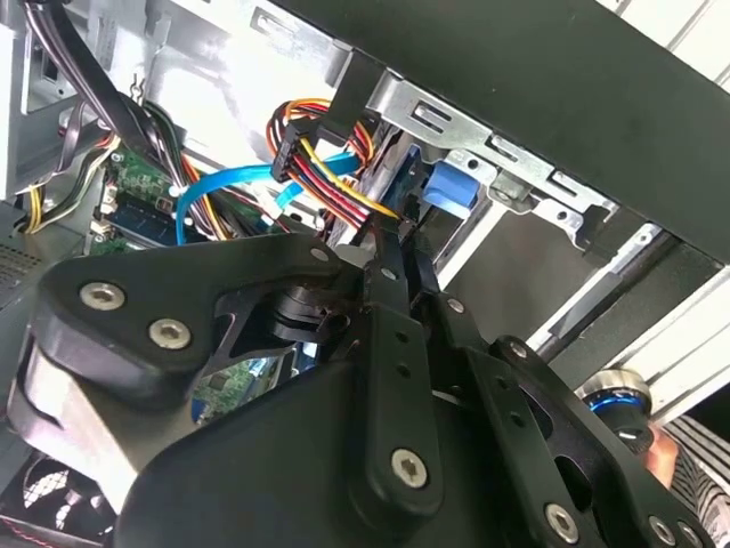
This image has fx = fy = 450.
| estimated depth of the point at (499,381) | 9 cm |
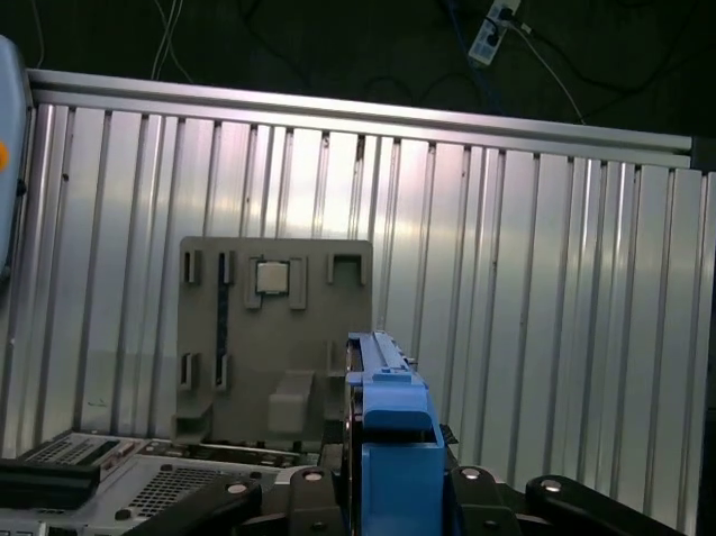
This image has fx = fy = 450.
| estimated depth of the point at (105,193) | 49 cm |
